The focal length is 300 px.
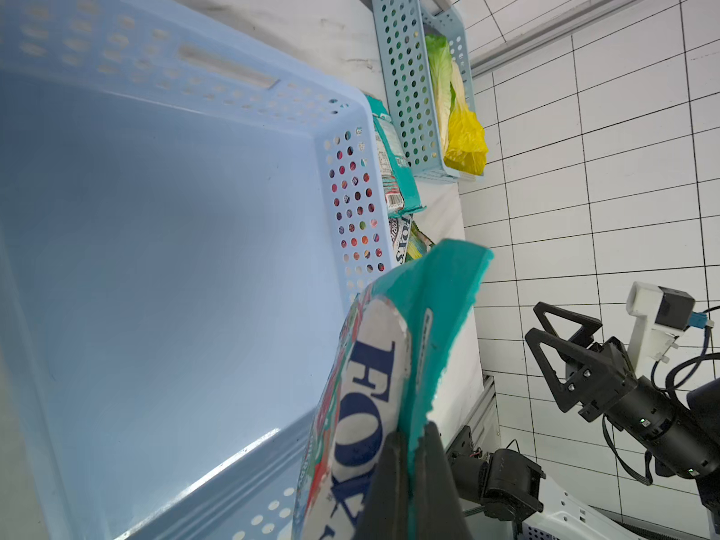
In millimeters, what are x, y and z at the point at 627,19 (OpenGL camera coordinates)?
(467, 411, -480)

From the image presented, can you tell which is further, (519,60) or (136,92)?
(519,60)

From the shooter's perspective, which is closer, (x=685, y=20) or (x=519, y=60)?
(x=685, y=20)

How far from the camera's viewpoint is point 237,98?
258 mm

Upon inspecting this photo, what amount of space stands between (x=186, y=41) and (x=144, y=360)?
19.5 centimetres

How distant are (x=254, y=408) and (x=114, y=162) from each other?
209 millimetres

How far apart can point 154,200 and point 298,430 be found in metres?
0.24

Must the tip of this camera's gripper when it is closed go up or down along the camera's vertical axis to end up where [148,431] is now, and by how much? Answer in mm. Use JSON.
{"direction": "down", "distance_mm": 55}

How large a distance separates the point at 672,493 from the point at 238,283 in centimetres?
90.5

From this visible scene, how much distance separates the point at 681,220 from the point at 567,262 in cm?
19.3

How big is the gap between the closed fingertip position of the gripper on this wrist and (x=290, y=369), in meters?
0.24

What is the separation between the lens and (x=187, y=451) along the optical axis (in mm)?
245

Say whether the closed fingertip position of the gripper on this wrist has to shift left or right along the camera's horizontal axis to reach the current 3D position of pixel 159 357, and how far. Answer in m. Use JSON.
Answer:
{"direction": "left", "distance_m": 0.154}

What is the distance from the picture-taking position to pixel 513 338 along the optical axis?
712 millimetres

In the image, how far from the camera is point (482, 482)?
1.561 feet

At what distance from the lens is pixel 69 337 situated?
0.20m

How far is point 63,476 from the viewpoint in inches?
7.75

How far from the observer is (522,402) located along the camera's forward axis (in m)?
0.72

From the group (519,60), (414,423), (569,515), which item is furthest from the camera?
(519,60)

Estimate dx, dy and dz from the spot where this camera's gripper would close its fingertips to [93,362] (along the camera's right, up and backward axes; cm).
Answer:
(-17.6, -0.4, -11.5)

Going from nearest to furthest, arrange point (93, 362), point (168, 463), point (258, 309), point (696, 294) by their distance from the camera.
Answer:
point (93, 362) < point (168, 463) < point (258, 309) < point (696, 294)

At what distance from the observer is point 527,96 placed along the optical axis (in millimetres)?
598

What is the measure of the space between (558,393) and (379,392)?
0.31 metres

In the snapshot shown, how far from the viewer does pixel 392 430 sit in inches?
3.20

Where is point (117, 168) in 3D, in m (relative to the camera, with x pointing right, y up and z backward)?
(-0.160, 0.063, -0.222)

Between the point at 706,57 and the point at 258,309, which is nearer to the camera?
the point at 258,309

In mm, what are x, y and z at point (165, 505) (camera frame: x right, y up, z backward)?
(-137, -157, -233)
